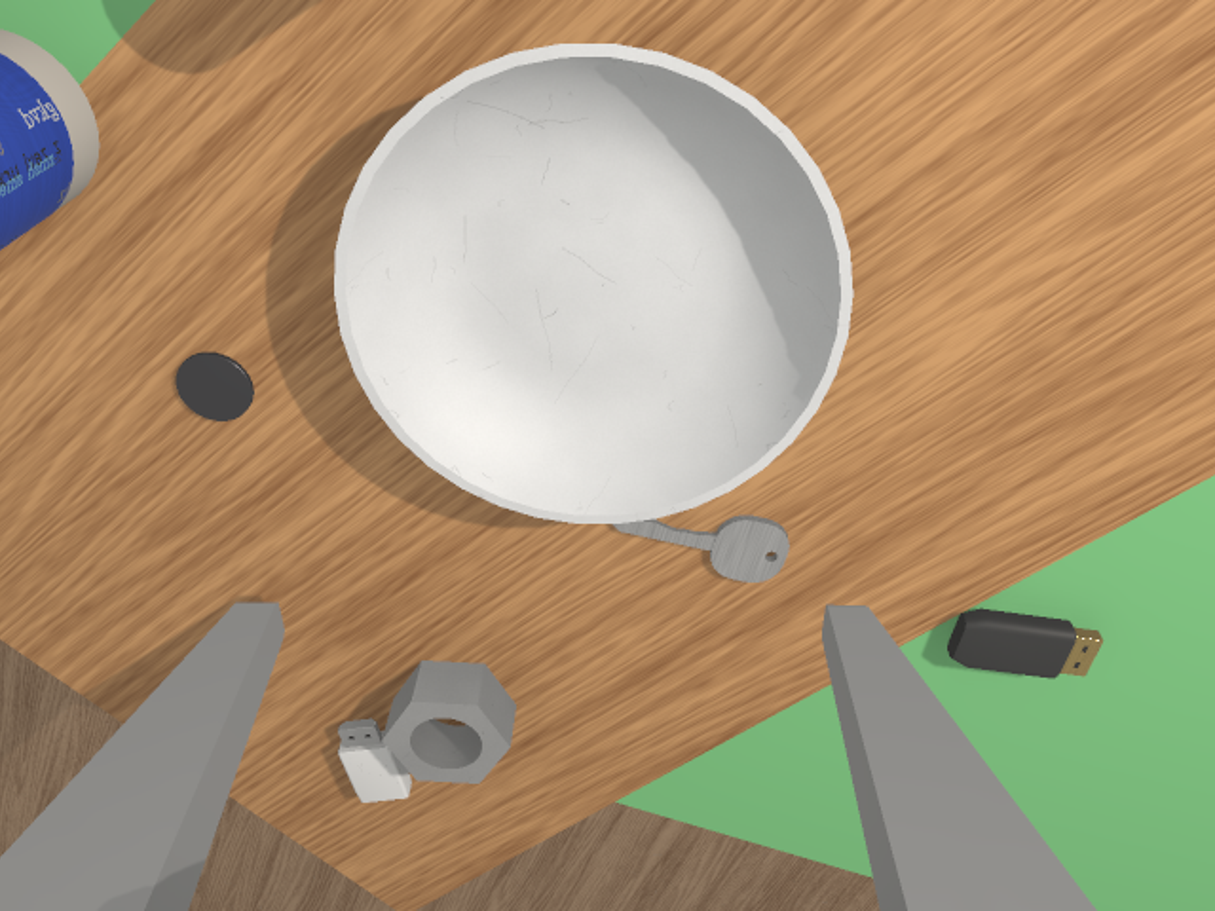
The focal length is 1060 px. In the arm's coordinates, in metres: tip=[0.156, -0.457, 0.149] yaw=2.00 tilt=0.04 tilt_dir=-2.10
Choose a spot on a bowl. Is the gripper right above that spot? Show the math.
Bowl: at (593, 283)
Where the gripper would land: (590, 288)
Offset right in the picture ≈ 0.002 m
Offset up in the picture ≈ 0.001 m
Picture right, in the arm's axes = (cos(yaw), sin(yaw)) = (cos(2.00), sin(2.00)) = (-0.416, 0.909)
Picture up, in the arm's axes = (-sin(yaw), cos(yaw)) = (-0.909, -0.416)
Move = offset right * picture right + offset up * picture up = 0.002 * (-0.416, 0.909) + 0.001 * (-0.909, -0.416) = (-0.002, 0.001) m
Target = tip + move = (0.156, -0.457) + (-0.002, 0.001) = (0.154, -0.456) m
Length of the move = sqrt((-0.002)^2 + 0.001^2) = 0.002 m
Lined up (within 0.02 m)? 0.002 < 0.02, so yes
